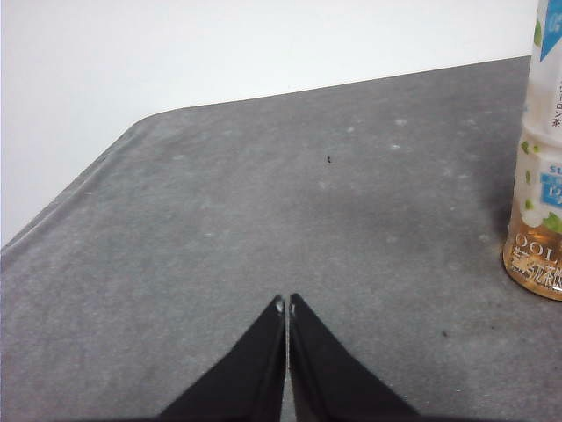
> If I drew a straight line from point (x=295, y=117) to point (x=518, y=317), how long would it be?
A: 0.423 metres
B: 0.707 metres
A
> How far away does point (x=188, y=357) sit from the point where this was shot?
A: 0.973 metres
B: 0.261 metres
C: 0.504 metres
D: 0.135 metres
B
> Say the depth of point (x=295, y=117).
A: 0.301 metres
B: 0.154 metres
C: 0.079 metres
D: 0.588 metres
D
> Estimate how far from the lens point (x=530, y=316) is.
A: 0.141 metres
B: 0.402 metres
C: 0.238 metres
C
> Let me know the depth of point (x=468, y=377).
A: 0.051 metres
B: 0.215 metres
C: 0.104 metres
B
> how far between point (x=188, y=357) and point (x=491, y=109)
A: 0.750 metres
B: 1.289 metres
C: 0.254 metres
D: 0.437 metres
D
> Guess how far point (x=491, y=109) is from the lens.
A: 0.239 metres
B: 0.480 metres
B
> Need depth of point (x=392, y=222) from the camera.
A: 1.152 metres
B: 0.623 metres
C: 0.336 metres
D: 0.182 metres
C
